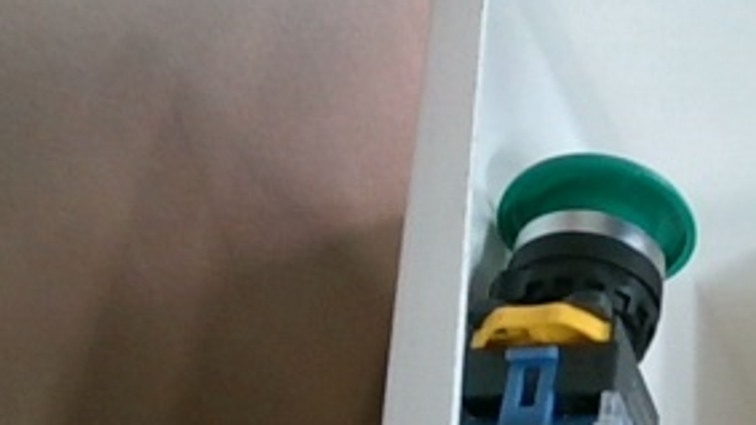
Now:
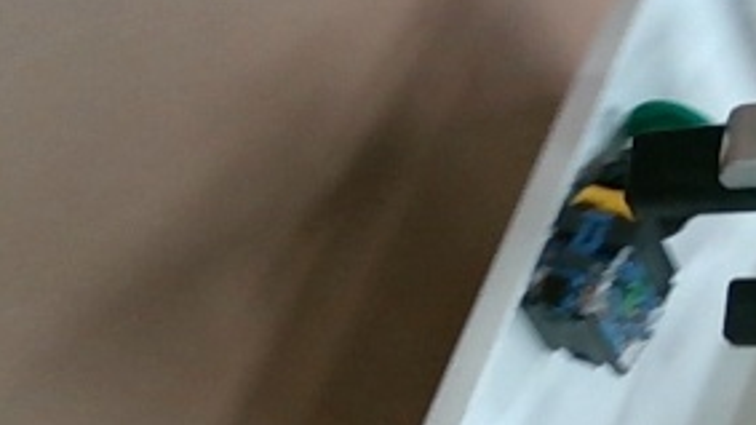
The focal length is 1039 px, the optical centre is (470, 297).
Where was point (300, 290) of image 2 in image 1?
out of view
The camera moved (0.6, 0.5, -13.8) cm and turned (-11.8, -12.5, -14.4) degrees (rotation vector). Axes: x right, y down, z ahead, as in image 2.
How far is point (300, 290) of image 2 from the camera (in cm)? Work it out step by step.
Match in image 1: out of view, so can't triangulate
Depth by eye ≈ 33.9 cm
